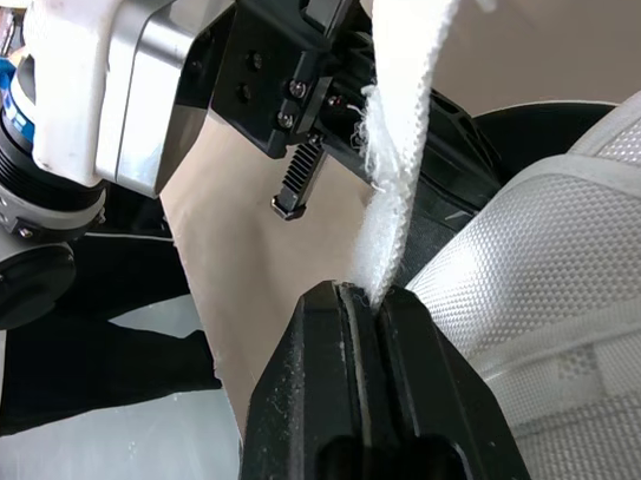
Work out how far the loose white strap at (x=397, y=118) is from the camera's viewpoint. Give it in m. Return JSON.
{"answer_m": 0.076}
Find the real distance, not the image one, between the loose white strap at (x=397, y=118) and point (x=437, y=352). Give it in m. Return JSON.
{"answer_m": 0.037}
In this picture, how far from the camera is point (x=562, y=439) (m)? Return JSON.
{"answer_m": 0.082}
please estimate depth for point (x=617, y=311)
Give it in m. Return JSON.
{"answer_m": 0.084}
Identify whichever of point (x=416, y=381) and point (x=584, y=399) lies farther from the camera. Return JSON.
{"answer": "point (x=584, y=399)"}
camera to point (x=465, y=268) distance pls
Give it in m. Return JSON.
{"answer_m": 0.111}
